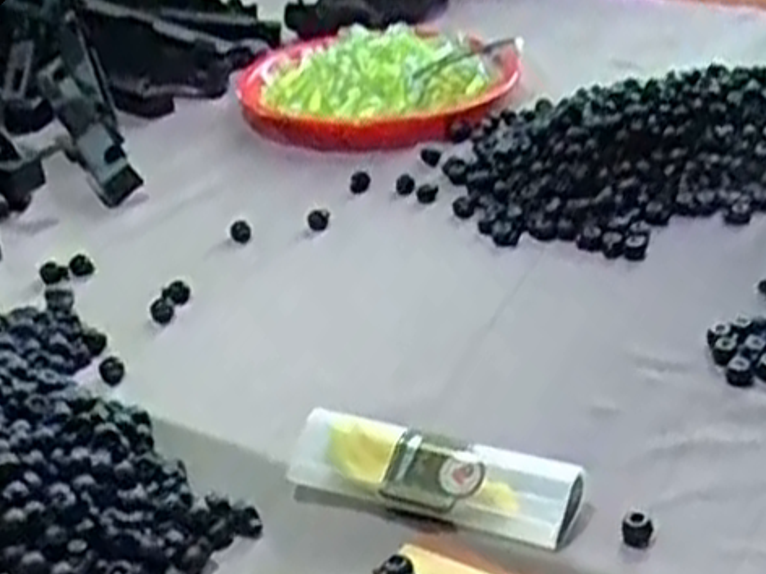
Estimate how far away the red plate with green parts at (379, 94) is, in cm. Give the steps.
Edge pixels: (236, 89), (519, 78)
Physical size ≈ 25.4 cm
Size in pixels = √((519 − 236)² + (89 − 78)²) = 283 px
Focal length ≈ 1160 px
Distance from the camera = focal length × physical size ÷ size in pixels = 1160 × 25.4 ÷ 283 = 104.1 cm
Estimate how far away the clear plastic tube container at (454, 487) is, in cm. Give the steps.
Edge pixels: (296, 440), (577, 511)
Physical size ≈ 14.6 cm
Size in pixels = √((577 − 296)² + (511 − 440)²) = 290 px
Distance from the camera = focal length × physical size ÷ size in pixels = 1160 × 14.6 ÷ 290 = 58.4 cm
